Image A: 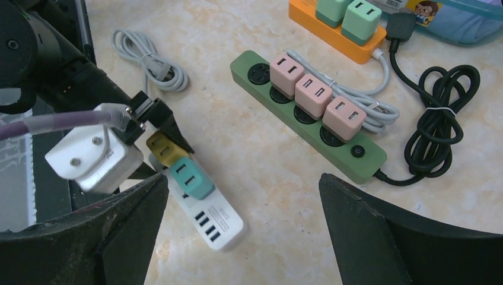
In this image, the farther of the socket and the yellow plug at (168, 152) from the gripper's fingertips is the socket.
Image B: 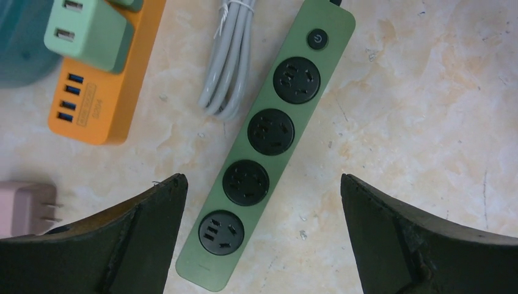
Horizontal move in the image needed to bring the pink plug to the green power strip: right.
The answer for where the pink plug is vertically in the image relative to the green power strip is down.
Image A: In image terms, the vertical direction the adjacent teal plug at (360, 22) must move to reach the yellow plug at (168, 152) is down.
